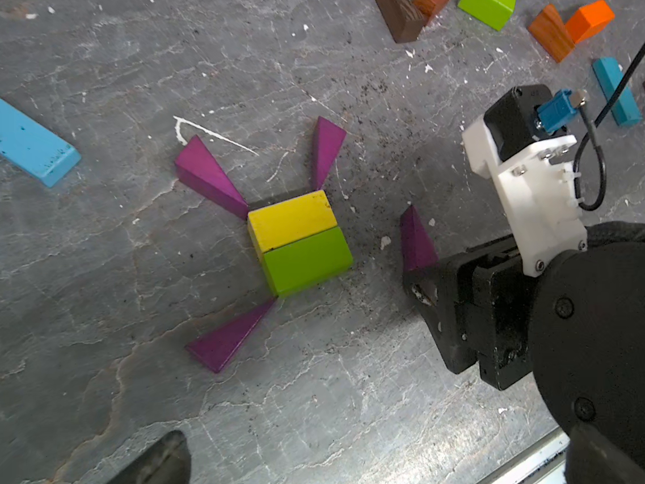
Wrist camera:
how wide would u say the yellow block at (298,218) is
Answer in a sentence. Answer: The true width of the yellow block at (298,218) is 29 mm.
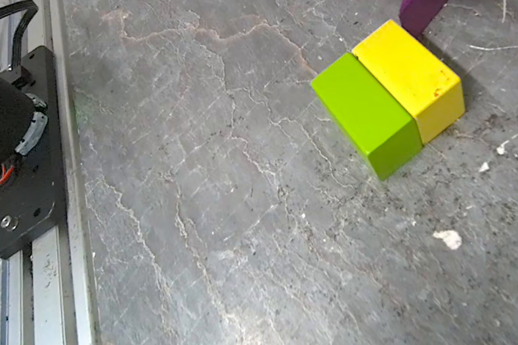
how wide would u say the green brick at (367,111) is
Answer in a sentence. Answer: The true width of the green brick at (367,111) is 30 mm.
